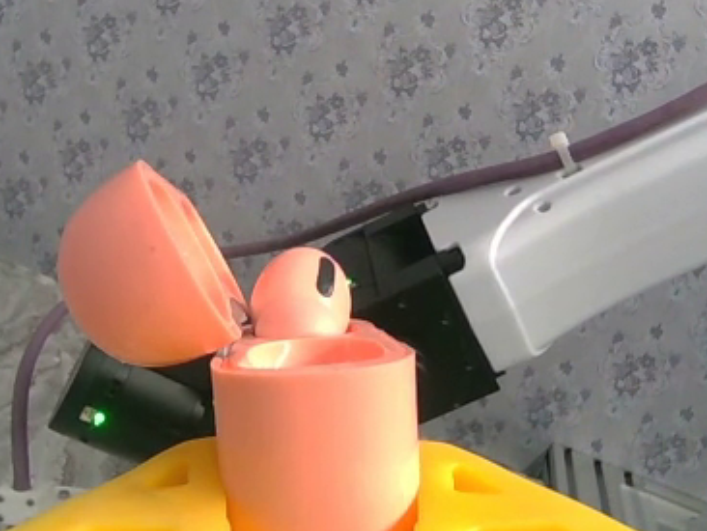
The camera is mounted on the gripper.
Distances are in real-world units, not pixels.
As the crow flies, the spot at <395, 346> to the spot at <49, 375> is 57.7cm.
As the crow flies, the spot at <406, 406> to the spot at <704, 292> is 67.9cm.
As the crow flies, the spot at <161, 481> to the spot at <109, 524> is 1.1cm.
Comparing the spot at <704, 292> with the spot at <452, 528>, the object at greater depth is the spot at <704, 292>.
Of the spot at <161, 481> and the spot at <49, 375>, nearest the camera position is the spot at <161, 481>.
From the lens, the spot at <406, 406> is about 7.7cm away.
